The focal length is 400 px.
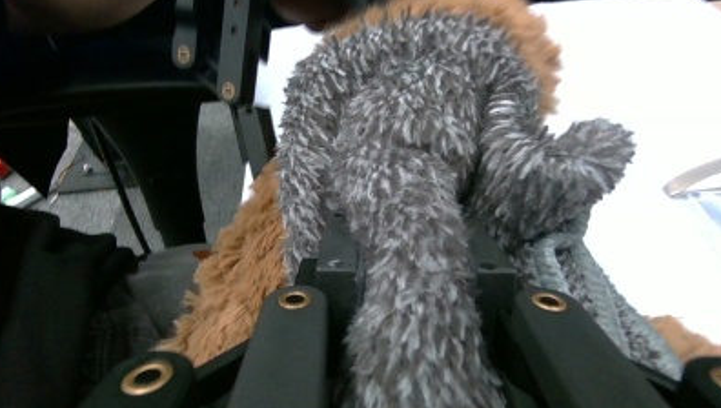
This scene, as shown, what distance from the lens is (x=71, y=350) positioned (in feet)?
0.748

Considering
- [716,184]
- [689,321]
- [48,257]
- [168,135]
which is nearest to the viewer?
[689,321]

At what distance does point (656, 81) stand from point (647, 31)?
0.092 meters

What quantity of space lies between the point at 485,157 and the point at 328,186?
0.124 feet

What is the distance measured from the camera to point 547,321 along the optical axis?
0.217ft

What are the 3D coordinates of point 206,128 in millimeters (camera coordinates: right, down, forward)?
(-554, -273, 1424)

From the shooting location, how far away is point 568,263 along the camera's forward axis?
3.73 inches

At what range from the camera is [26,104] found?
1.116 ft

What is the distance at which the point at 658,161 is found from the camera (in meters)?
0.303

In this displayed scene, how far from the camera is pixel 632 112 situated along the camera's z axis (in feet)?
1.115

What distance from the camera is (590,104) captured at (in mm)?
348

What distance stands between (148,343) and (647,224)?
35.9 cm

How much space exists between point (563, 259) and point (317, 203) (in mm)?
61

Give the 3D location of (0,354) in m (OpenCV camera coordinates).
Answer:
(-0.187, 0.078, 0.203)

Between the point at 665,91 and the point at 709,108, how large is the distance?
0.035 meters

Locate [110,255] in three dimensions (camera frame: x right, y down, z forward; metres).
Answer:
(-0.210, 0.044, 0.329)

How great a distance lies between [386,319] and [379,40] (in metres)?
0.070

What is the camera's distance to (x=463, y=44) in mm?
99

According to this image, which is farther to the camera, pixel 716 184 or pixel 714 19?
pixel 714 19

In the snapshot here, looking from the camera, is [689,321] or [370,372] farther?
[689,321]

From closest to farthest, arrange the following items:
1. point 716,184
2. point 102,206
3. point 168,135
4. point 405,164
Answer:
point 405,164
point 716,184
point 168,135
point 102,206

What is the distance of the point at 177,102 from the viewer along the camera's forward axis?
0.352 metres

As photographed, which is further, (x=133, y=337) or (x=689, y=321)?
(x=133, y=337)
